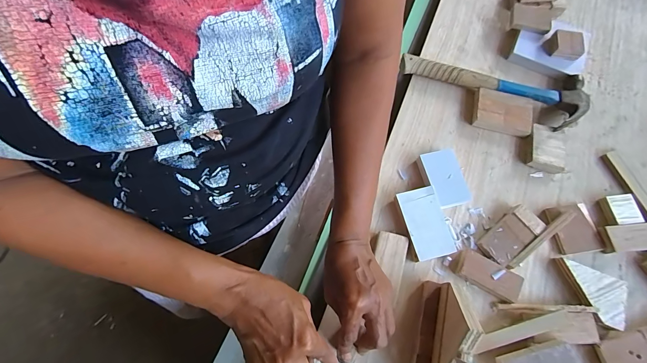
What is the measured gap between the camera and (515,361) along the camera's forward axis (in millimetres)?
349

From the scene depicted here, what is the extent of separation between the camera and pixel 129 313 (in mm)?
1028

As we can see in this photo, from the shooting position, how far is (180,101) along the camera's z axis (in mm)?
158

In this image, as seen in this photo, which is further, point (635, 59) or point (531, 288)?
point (635, 59)

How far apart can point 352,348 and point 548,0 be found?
25.16 inches

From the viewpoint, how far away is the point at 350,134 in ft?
1.051

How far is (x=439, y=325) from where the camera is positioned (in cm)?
35.7

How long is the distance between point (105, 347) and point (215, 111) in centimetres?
121.3

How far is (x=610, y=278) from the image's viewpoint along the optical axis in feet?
1.284

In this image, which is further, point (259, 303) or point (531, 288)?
point (531, 288)

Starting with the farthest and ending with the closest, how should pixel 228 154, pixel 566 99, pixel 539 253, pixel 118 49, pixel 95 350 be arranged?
1. pixel 95 350
2. pixel 566 99
3. pixel 539 253
4. pixel 228 154
5. pixel 118 49

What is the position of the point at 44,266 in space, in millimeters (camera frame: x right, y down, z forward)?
(-986, 301, 1098)

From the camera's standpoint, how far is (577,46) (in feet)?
1.594

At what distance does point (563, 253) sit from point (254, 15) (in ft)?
1.561

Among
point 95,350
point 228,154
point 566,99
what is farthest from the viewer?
point 95,350

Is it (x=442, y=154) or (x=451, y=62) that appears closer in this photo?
(x=442, y=154)

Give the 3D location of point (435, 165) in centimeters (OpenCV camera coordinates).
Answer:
(15.7, -2.2, 43.6)

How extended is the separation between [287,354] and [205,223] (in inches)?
5.43

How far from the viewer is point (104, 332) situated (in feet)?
3.381

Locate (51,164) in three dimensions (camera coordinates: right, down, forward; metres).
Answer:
(-0.202, -0.012, 0.231)

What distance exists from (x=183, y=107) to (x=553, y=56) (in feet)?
1.894

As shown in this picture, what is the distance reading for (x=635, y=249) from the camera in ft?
1.345

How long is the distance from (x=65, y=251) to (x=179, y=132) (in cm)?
14.7
